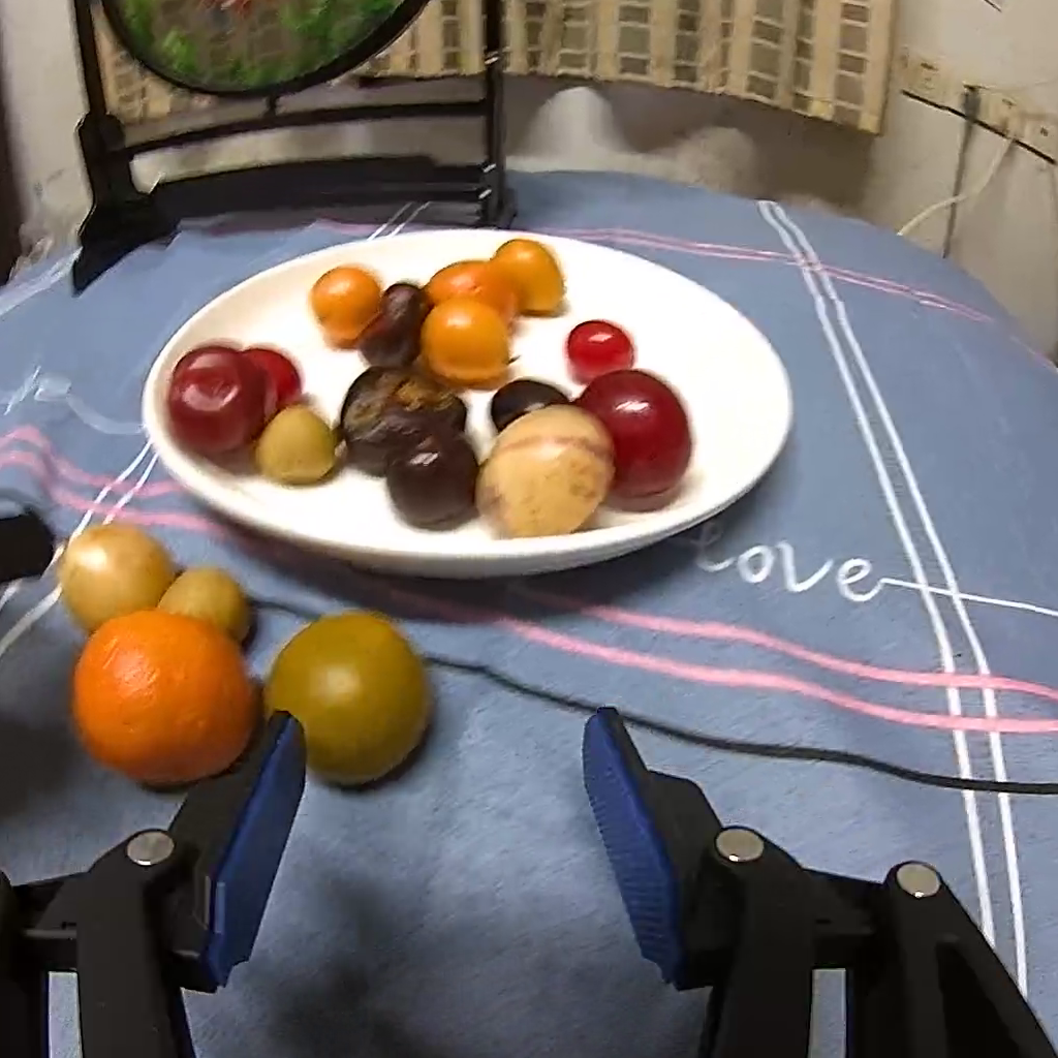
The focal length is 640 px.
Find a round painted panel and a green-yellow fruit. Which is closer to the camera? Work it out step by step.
Round painted panel: pixel (270, 43), depth ≈ 33.9 cm
Green-yellow fruit: pixel (349, 693), depth ≈ 13.1 cm
Compare the depths: 13.1 < 33.9
Answer: green-yellow fruit
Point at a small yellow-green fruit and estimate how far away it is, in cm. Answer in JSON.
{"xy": [207, 599], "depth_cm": 16.6}
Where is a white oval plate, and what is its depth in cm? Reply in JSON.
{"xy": [726, 353], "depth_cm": 24.3}
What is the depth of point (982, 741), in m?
0.128
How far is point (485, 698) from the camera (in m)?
0.160
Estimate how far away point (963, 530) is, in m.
0.181
